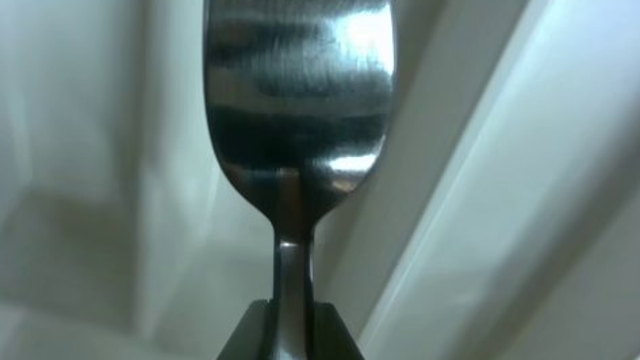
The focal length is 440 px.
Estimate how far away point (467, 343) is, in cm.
24.9
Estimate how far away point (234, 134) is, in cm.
7.9
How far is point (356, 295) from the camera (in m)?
0.223
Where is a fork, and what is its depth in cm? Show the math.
Pixel: (299, 52)
Opposite edges: (219, 162), (375, 162)
Apparent span = 375 - 219 = 156 px
Real span ≈ 2.9 cm
Depth = focal length × real span / apparent span = 440 × 2.9 / 156 = 8.2 cm
